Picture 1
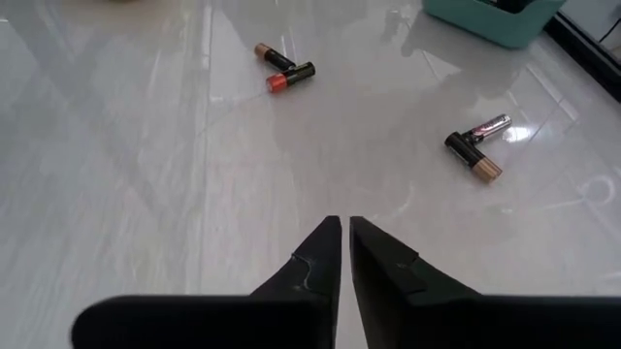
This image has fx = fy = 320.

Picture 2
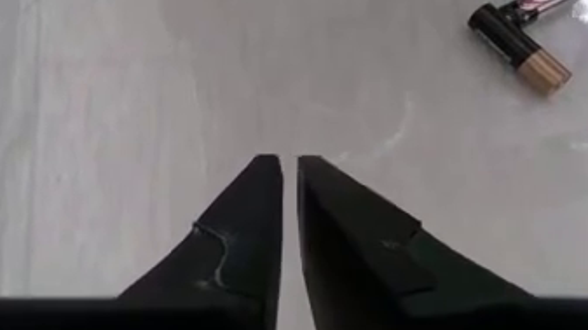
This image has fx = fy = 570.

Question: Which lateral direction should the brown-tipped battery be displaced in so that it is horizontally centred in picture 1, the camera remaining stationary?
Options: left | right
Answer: left

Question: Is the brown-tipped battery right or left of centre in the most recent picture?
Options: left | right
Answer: right

